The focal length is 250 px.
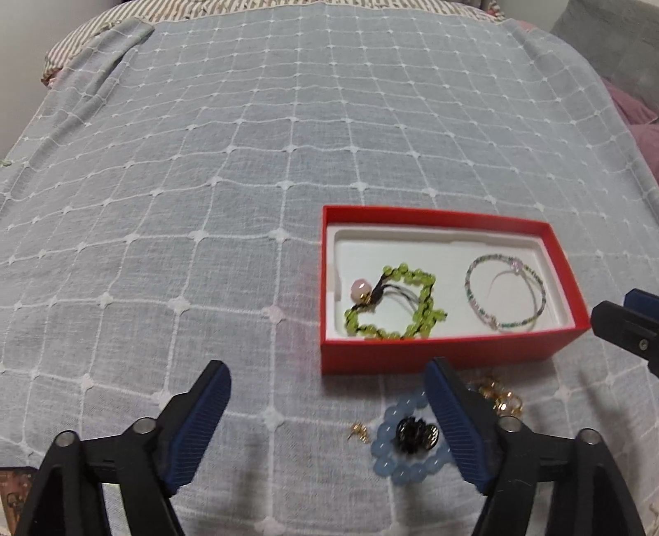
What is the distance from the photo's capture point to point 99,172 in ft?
0.98

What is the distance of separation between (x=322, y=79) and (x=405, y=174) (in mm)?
262

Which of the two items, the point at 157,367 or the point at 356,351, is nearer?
the point at 356,351

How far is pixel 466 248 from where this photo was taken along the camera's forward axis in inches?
7.46

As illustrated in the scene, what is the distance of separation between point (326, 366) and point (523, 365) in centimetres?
14.8

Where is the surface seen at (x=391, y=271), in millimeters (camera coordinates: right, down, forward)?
(37, -3, 175)

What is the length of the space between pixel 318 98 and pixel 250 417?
1.387 ft

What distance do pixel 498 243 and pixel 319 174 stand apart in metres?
0.18

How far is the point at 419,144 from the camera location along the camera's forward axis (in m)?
0.34

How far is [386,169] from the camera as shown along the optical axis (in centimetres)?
30.2

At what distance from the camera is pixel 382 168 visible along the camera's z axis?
30.4cm

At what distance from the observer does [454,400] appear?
0.09m

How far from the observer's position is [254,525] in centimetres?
11.9

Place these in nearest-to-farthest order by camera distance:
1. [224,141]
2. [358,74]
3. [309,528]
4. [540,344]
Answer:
1. [309,528]
2. [540,344]
3. [224,141]
4. [358,74]

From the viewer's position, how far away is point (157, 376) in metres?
0.17

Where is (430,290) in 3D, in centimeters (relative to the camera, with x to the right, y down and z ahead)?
(6.0, 0.8, 17.0)

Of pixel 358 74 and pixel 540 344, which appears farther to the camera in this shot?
pixel 358 74
